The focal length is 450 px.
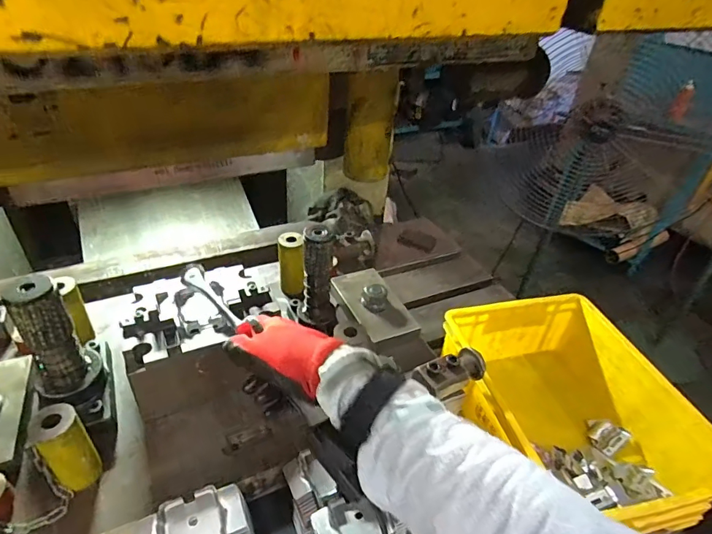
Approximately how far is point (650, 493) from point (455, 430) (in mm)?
509

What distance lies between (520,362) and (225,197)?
924 millimetres

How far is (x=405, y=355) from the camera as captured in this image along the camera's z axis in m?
0.65

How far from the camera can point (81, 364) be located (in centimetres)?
51.4

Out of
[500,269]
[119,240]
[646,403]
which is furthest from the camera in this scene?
[500,269]

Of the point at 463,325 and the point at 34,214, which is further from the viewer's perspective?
the point at 34,214

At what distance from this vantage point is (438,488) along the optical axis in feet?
0.98

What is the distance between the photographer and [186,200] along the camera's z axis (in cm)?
127.3

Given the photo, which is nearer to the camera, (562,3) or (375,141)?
(562,3)

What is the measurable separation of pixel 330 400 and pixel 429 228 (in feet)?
2.85

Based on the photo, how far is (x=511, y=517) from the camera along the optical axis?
0.28 meters

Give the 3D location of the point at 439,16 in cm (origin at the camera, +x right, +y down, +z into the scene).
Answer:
(3.0, -9.1, 16.6)

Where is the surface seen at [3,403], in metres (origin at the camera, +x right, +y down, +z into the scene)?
(-0.400, 0.155, 0.498)

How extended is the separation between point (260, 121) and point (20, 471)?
1.472ft

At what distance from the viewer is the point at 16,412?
49.7 cm

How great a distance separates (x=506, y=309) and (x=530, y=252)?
1559 millimetres

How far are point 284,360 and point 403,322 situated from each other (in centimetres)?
31.2

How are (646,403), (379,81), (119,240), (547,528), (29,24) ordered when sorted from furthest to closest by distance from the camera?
(119,240)
(646,403)
(379,81)
(547,528)
(29,24)

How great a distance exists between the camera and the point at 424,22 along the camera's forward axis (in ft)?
0.54

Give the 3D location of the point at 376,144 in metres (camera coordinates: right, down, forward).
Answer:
(0.016, -0.102, 0.375)

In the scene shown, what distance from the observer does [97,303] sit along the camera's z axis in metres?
0.65

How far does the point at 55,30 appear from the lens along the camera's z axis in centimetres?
11.9

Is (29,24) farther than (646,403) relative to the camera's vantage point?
No
